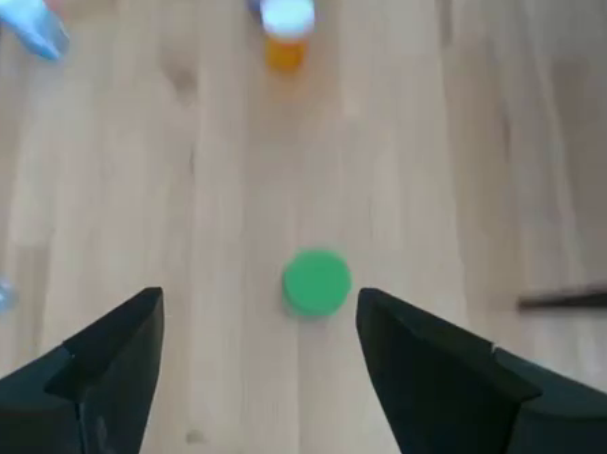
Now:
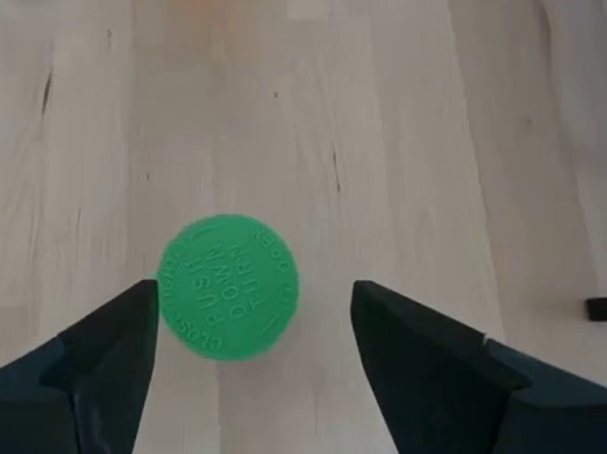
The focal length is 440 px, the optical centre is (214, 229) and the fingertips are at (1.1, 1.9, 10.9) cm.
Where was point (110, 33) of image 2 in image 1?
[232, 126]
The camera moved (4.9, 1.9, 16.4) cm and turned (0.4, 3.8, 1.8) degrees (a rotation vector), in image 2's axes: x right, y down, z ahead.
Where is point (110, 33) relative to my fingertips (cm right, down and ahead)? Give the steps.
Same point in image 1: (232, 126)
Lens distortion: small
Corrected for the turn = (232, 126) rotated by (-0.4, -3.8, -1.8) degrees = (200, 129)
Parallax in y = 129 - 33 = 96 px
Pixels from centre = 129 - 229 = -100 px
Depth = (focal length × move down - pixels from centre × move ahead) / parallax = (440 × 1.9 - (-100) × 16.4) / 96 = (836 - (-1640)) / 96 = 2476 / 96 = 25.8 cm
Right of the camera = (x - centre x) × depth / focal length = (110 - 214) × 25.8 / 440 = -6.1 cm
Down from the camera = (y - centre y) × depth / focal length = (33 - 229) × 25.8 / 440 = -11.5 cm
Offset = (right, down, depth) - fingertips = (-6.1, -11.5, 25.8) - (1.1, 1.9, 10.9) = (-7.2, -13.4, 14.9) cm
Would closing now pinch that exact spot? no
